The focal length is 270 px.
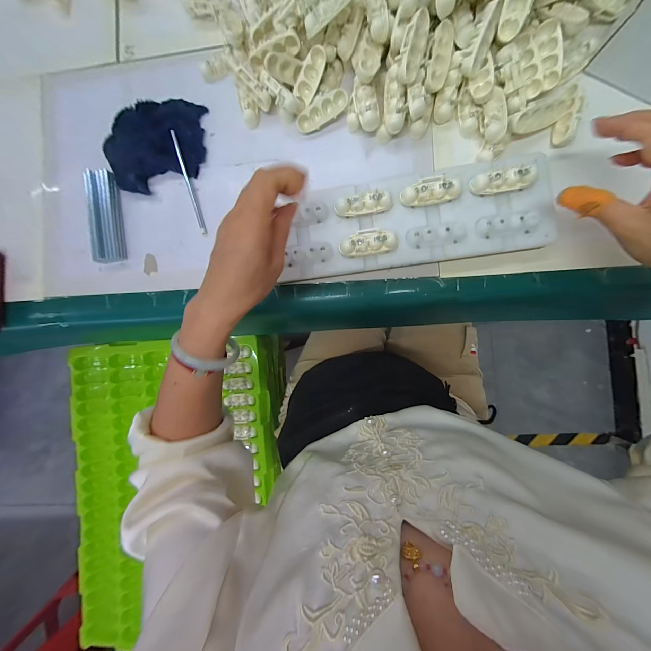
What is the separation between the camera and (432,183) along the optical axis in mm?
294

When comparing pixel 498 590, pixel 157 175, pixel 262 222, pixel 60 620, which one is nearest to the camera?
pixel 498 590

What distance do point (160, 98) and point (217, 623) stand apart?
0.542 meters

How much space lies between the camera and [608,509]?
0.198 meters

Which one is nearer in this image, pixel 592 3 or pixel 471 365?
pixel 592 3

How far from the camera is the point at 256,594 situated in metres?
0.190

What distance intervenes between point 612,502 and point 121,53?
73.4cm

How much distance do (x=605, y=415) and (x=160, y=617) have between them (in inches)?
57.43

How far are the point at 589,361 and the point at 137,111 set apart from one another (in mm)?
1477

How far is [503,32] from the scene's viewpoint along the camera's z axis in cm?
27.7

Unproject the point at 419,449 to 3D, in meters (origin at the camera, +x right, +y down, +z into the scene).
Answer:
(0.091, 0.119, 0.263)

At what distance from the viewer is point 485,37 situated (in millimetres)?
278

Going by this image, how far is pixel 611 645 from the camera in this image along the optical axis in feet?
0.436

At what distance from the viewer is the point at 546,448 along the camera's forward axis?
3.492ft

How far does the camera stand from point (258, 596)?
0.188 metres

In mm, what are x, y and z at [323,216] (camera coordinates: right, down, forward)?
(-2, -127, 320)

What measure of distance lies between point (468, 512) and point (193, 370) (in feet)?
0.807

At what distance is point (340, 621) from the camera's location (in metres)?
0.163

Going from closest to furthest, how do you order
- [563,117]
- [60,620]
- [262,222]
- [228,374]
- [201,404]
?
1. [262,222]
2. [201,404]
3. [563,117]
4. [228,374]
5. [60,620]

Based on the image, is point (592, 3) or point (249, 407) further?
point (249, 407)

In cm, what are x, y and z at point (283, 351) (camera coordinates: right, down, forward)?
(-9.8, 6.0, 64.0)

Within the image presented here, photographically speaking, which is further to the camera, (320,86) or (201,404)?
(320,86)

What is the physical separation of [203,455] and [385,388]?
259 millimetres
